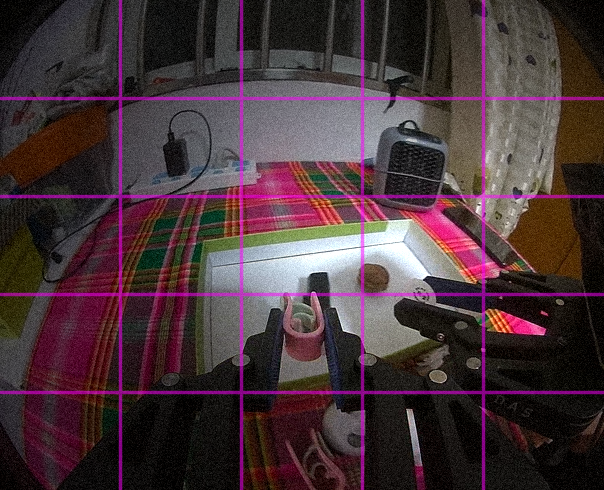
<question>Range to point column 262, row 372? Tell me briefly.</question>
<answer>Depth: 75 millimetres.</answer>
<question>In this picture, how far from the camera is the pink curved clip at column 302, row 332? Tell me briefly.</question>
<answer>About 116 millimetres from the camera.</answer>
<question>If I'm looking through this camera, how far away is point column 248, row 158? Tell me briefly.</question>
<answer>487 millimetres, roughly.</answer>
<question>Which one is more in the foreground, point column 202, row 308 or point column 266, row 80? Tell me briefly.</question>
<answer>Point column 202, row 308, I think.</answer>
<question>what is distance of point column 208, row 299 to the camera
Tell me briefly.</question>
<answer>The camera is 195 millimetres from point column 208, row 299.</answer>
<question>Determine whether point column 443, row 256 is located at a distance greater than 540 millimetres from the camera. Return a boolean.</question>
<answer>false</answer>
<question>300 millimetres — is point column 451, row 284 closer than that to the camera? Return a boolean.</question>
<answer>true</answer>
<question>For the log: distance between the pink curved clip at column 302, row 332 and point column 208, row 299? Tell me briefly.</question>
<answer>Around 115 millimetres.</answer>
